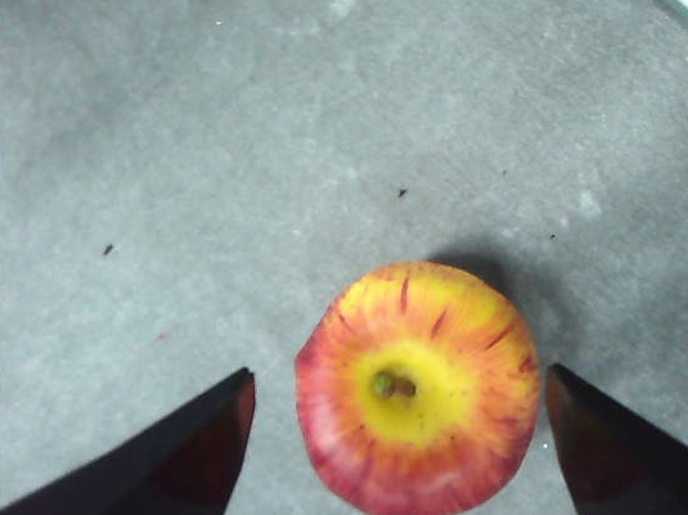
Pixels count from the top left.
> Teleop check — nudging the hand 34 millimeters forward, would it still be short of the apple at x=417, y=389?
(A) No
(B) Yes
A
